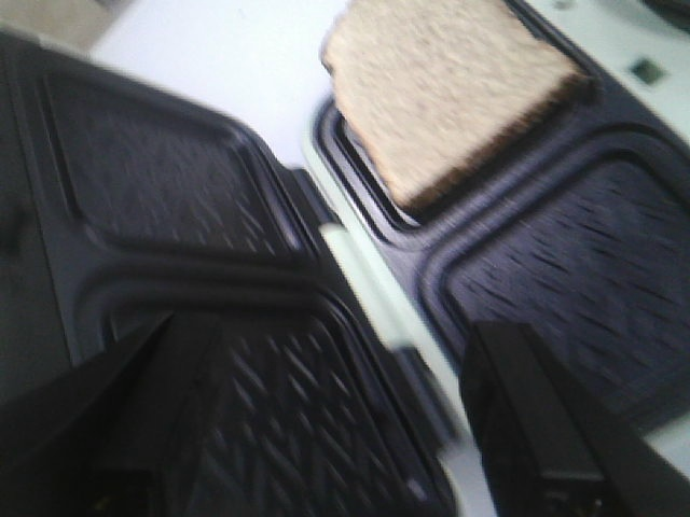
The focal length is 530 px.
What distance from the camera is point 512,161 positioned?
0.880ft

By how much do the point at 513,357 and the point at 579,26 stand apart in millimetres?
225

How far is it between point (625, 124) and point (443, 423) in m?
0.16

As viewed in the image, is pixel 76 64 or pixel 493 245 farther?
pixel 493 245

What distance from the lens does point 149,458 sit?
74mm

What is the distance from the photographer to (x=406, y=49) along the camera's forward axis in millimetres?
305

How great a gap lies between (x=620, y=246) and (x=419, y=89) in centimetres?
13.1

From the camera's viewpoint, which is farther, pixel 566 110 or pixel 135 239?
pixel 566 110

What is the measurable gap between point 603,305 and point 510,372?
0.16 meters

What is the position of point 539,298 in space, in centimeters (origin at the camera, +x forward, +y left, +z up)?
(24.8, -9.0, -3.0)

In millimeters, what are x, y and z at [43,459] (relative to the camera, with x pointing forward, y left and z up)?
(65, 37, -28)

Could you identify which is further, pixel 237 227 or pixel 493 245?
pixel 493 245

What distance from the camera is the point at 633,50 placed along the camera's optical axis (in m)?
0.25

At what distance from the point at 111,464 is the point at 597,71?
26.2 cm

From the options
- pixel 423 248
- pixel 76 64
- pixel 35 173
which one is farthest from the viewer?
pixel 423 248

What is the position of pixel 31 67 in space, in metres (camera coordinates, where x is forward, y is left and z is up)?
(0.212, 0.125, 0.067)

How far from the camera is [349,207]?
306 mm

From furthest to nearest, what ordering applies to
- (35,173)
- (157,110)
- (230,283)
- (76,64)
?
(157,110) → (76,64) → (230,283) → (35,173)

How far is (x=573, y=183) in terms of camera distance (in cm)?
25.2

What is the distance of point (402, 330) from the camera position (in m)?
0.27

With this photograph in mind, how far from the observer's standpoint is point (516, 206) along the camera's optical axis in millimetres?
263

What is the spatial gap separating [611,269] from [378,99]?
153 millimetres

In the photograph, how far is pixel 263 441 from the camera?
0.552ft
